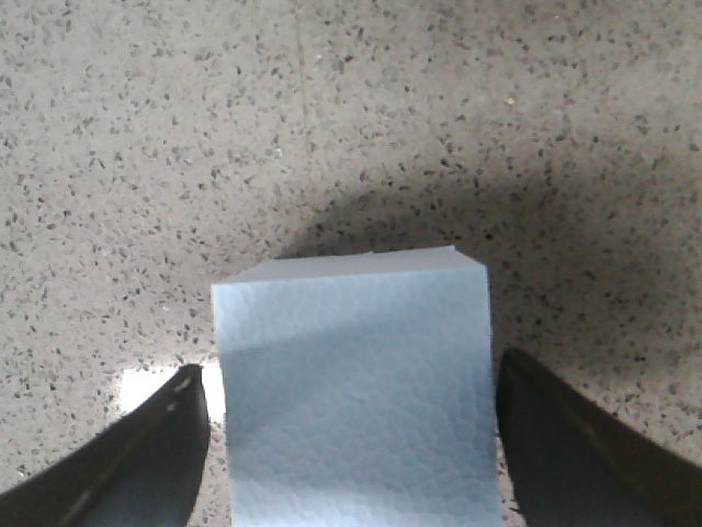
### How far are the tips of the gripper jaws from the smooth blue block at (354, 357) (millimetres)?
~9 millimetres

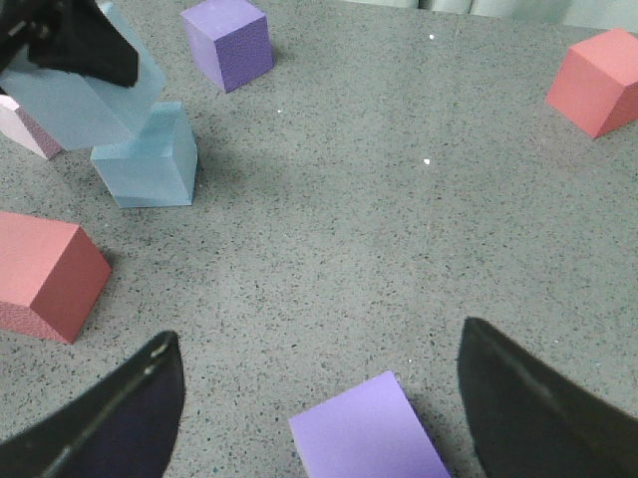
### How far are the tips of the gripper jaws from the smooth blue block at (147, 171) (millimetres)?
~297 millimetres

